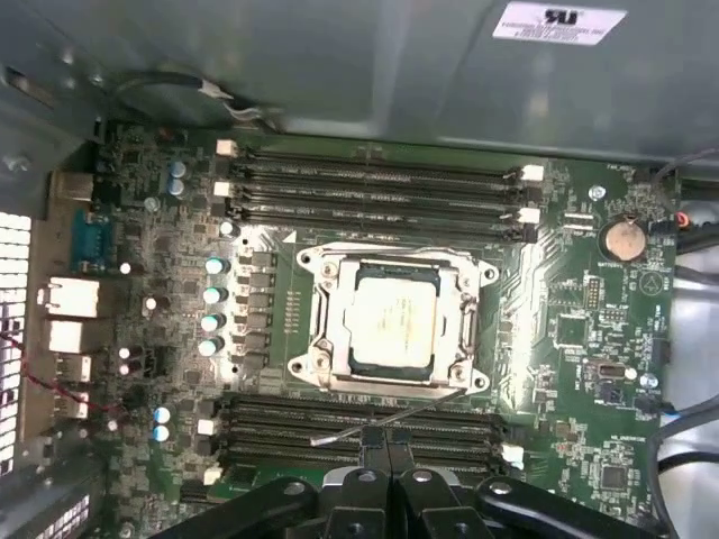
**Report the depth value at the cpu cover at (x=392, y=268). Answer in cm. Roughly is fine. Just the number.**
22

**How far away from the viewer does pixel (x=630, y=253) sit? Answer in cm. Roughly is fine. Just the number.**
22

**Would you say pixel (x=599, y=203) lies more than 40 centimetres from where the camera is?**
Nope.

